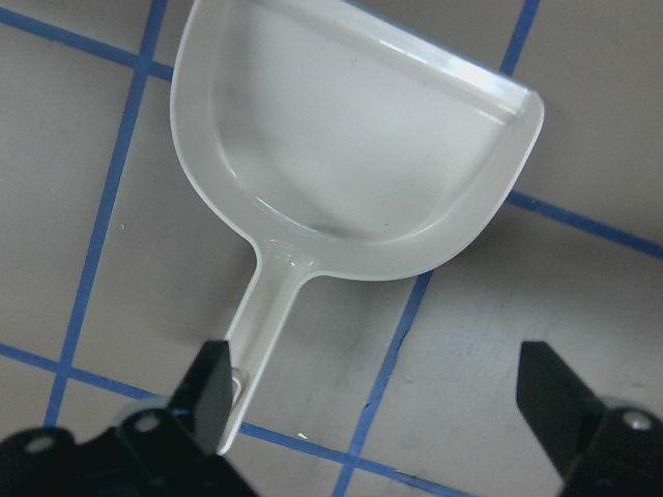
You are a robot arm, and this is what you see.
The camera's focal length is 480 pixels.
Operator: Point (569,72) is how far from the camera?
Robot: Looks like 339 mm.
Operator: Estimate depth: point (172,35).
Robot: Somewhere near 332 mm.
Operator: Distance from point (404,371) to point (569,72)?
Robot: About 246 mm.
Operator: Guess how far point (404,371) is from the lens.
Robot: Depth: 358 mm.
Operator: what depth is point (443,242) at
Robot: About 337 mm from the camera.
